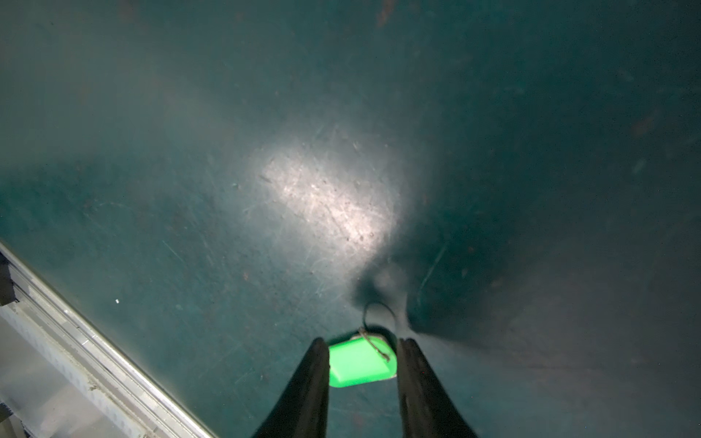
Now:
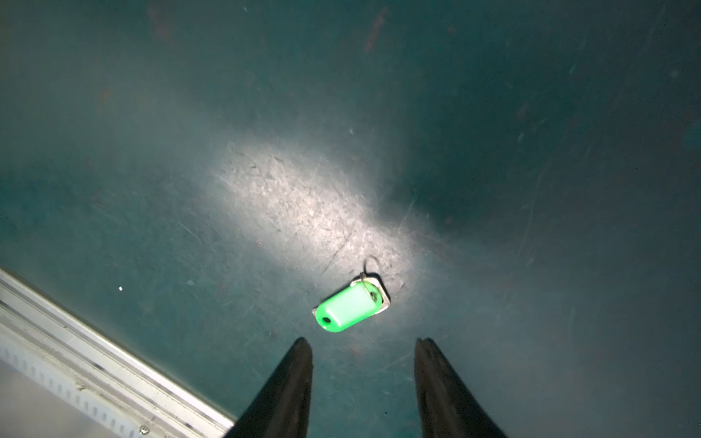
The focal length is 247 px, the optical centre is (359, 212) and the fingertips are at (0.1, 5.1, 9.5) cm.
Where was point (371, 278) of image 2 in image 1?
[379, 335]
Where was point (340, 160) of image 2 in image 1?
[342, 184]
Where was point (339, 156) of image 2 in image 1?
[340, 178]
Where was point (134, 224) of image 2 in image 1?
[123, 238]
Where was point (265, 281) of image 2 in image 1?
[254, 320]
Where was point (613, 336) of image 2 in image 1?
out of view
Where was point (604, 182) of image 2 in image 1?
out of view
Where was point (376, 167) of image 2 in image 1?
[391, 197]
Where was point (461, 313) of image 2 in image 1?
[504, 406]
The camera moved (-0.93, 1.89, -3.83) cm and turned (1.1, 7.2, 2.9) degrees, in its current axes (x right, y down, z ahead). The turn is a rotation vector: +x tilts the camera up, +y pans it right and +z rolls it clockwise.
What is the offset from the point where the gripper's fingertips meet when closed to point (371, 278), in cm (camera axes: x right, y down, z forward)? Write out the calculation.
Same point in image 1: (379, 335)
Lens distortion: small
Corrected for the turn = (379, 335) rotated by (-1.1, -7.2, -2.9) degrees = (354, 340)
Disparity in y = 340 - 278 = 62 px
Pixels from centre = 340 - 212 = 128 px
Depth = (focal length * move down - pixels from centre * move ahead) / disparity = (247 * 1.89 - 128 * (-3.83)) / 62 = (466.83 - (-490.24)) / 62 = 957.07 / 62 = 15.4 cm
Right of the camera ~ 0.7 cm
Down from the camera ~ 3.8 cm
From the fingertips = (right, down, depth) - fingertips = (0.7, 3.8, 15.4) - (0.1, 5.1, 9.5) = (0.6, -1.3, 5.9) cm
Would the fingertips close on that exact spot? no
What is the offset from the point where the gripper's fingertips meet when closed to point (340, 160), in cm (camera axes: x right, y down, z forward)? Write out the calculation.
Same point in image 1: (342, 184)
Lens distortion: small
Corrected for the turn = (342, 184) rotated by (-1.1, -7.2, -2.9) degrees = (309, 190)
Disparity in x = 309 - 340 = -31 px
Pixels from centre = 309 - 359 = -50 px
Depth = (focal length * move right - pixels from centre * move ahead) / disparity = (247 * (-0.93) - (-50) * (-3.83)) / (-31) = (-229.71 - 191.5) / (-31) = -421.21 / (-31) = 13.6 cm
Right of the camera ~ -1.0 cm
Down from the camera ~ -2.7 cm
From the fingertips = (right, down, depth) - fingertips = (-1.0, -2.7, 13.6) - (0.1, 5.1, 9.5) = (-1.1, -7.8, 4.1) cm
Would the fingertips close on that exact spot? no
